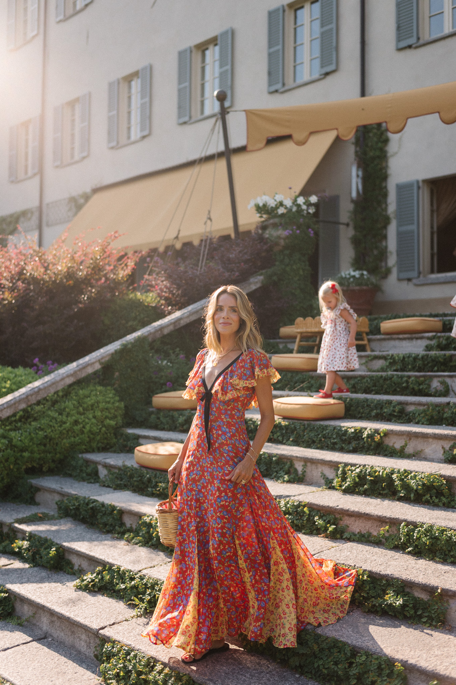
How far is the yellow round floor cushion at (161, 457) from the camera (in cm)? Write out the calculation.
Opposite edges: (134, 450), (180, 450)
Physical span ~ 38.6 cm
Span in pixels = 180 - 134 = 46 px
Focal length ~ 600 px
Depth = focal length * physical span / span in pixels = 600 * 38.6 / 46 = 503.5 cm
